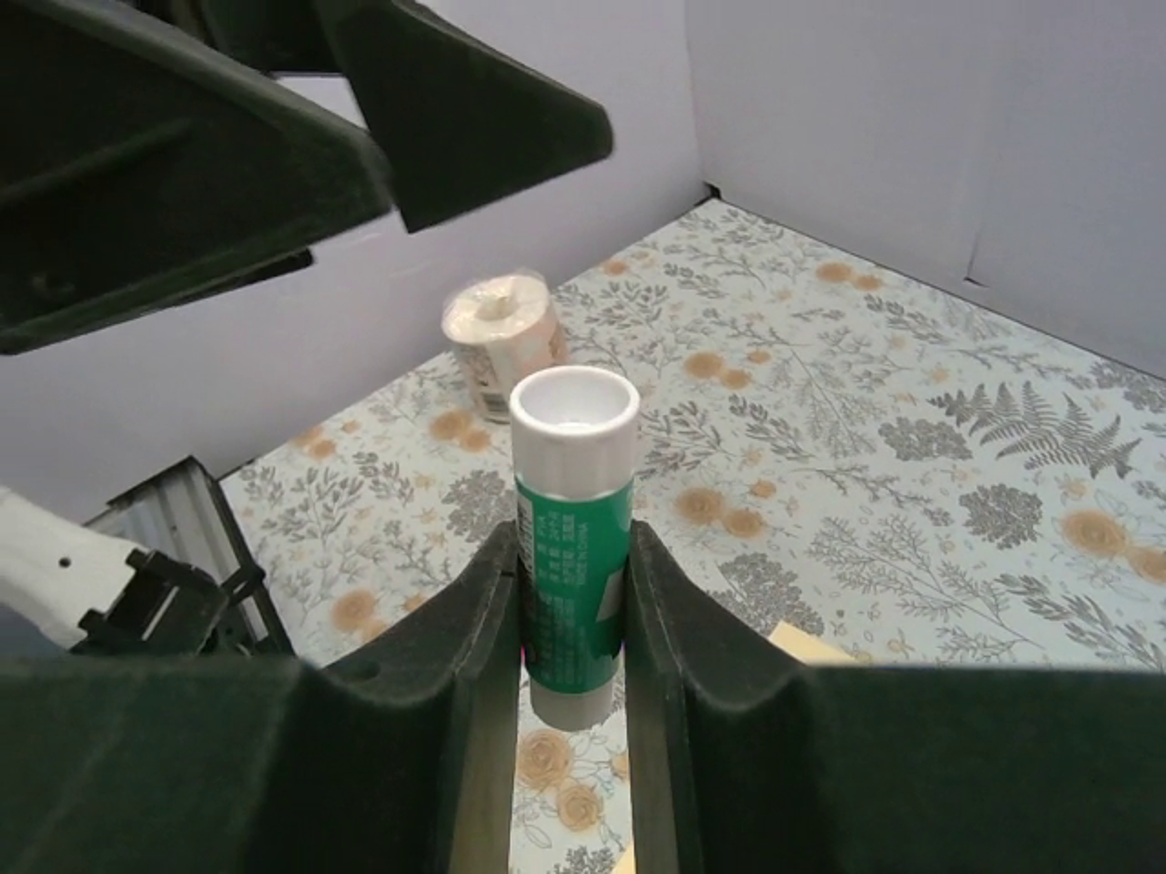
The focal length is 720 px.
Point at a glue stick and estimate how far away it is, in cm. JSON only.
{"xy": [572, 414], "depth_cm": 10.8}
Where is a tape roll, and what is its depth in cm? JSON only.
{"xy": [500, 323], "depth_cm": 65.9}
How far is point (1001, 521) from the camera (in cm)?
53.8
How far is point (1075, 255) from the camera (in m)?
0.63
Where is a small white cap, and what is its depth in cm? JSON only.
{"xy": [565, 711], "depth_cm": 13.3}
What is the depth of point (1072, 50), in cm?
54.9
